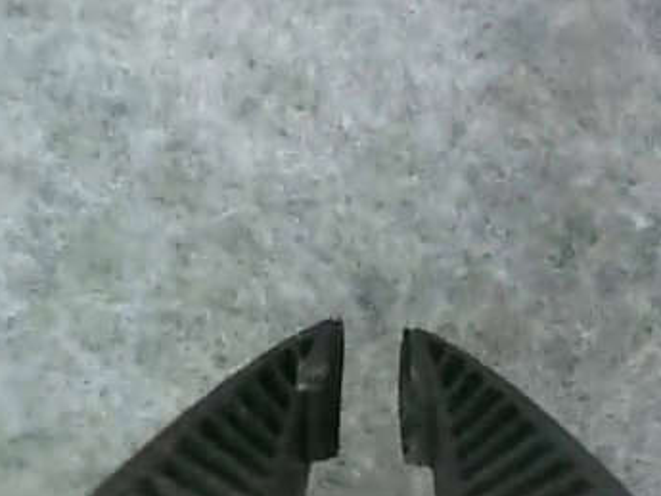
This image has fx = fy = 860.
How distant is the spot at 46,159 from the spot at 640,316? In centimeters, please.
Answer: 10.8 cm or so.
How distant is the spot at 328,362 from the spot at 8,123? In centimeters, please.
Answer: 6.9 cm or so.
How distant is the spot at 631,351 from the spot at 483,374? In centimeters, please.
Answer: 5.2 cm or so.
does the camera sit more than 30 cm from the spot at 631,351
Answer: no
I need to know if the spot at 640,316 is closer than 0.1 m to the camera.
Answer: no
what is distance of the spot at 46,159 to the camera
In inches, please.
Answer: I'd estimate 5.9 in.
